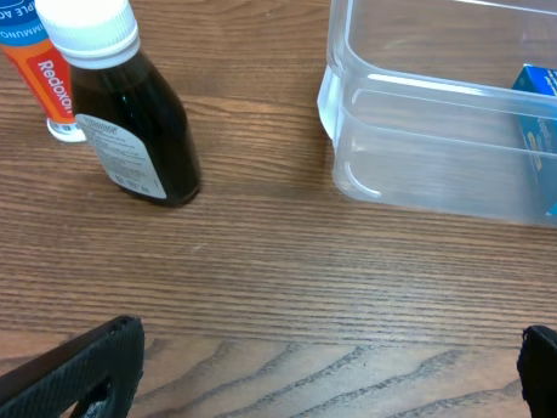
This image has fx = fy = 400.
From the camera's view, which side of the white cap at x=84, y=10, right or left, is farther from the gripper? Left
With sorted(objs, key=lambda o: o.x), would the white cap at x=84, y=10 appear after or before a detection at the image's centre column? Before
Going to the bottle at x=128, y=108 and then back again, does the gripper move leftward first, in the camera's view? Yes
